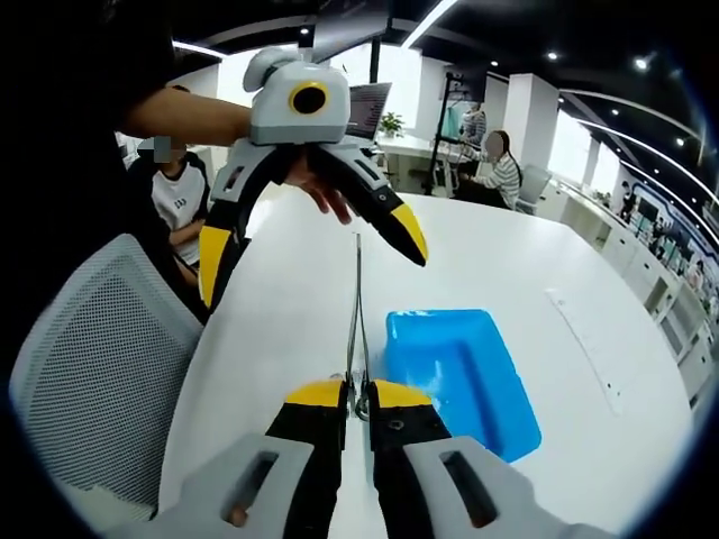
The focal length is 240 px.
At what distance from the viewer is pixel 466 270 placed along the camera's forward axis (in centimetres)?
40.0

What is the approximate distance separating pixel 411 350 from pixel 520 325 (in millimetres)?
190

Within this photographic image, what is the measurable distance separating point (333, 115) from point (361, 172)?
0.05 m

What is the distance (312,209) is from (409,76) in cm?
414.0

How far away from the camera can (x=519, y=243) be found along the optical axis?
1.724 feet

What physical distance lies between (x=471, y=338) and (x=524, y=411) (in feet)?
0.38

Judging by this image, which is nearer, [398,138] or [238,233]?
[238,233]

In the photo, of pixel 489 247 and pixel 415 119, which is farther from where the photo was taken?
pixel 415 119

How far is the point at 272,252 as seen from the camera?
0.40m

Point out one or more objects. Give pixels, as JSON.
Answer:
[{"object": "thin steel tweezers", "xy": [357, 304]}]

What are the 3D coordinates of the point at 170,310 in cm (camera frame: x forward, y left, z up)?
(21.1, 22.6, -4.3)

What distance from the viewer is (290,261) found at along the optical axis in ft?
1.24

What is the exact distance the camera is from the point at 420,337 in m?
0.25

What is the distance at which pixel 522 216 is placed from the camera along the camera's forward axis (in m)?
0.72

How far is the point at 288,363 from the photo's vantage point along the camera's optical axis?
0.763ft

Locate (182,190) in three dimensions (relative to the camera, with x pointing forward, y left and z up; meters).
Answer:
(0.595, 0.604, 0.283)

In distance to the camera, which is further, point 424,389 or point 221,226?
point 424,389

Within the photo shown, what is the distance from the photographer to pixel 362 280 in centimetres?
35.5
